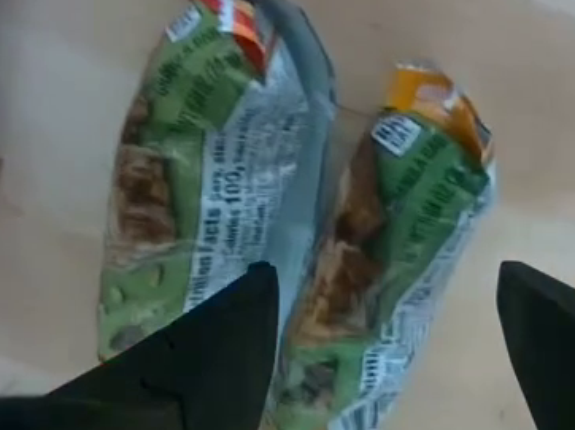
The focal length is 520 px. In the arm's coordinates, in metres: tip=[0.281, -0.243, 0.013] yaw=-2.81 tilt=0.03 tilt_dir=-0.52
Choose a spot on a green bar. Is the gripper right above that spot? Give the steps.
Green bar: pixel (393, 251)
Going straight down, the gripper lands at: (401, 288)
Gap right in the image ~ -0.002 m
Gap up in the image ~ 0.011 m
Image right, in the arm's axes = (cos(yaw), sin(yaw)) = (cos(-2.81), sin(-2.81)) = (-0.946, -0.326)
Image up, in the arm's axes = (-sin(yaw), cos(yaw)) = (0.326, -0.946)
Move = gap right * image right + gap up * image up = -0.002 * (-0.946, -0.326) + 0.011 * (0.326, -0.946) = (0.005, -0.010) m
New position = tip + move = (0.281, -0.243) + (0.005, -0.010) = (0.286, -0.253) m
Distance to move = sqrt(0.005**2 + (-0.010)**2) = 0.011 m
Lined up (within 0.02 m)? 0.011 < 0.02, so yes
